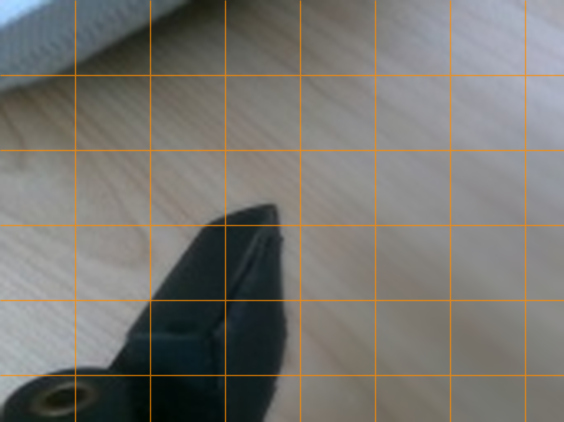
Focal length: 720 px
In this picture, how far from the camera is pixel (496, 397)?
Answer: Roughly 15.6 cm.
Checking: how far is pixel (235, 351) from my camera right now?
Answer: Roughly 7.7 cm.
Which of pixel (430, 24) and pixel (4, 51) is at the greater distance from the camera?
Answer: Pixel (430, 24).
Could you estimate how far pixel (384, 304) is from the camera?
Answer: Roughly 16.2 cm.
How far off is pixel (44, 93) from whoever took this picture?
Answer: Roughly 17.9 cm.
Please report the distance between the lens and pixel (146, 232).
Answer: Roughly 17.1 cm.
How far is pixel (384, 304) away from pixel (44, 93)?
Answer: Roughly 9.3 cm.
